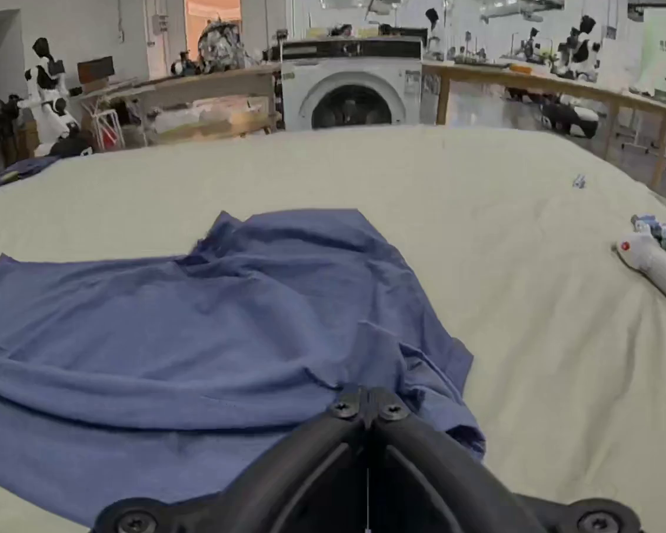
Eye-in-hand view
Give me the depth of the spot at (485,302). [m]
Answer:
Approximately 0.307 metres.
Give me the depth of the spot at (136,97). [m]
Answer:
Approximately 1.379 metres.
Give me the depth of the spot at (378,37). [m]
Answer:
Approximately 1.150 metres.
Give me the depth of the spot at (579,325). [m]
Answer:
Approximately 0.263 metres.
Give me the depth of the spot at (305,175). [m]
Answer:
Approximately 0.600 metres.
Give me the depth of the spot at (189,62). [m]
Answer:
Approximately 2.986 metres.
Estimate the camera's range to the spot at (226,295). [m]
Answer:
Approximately 0.326 metres.
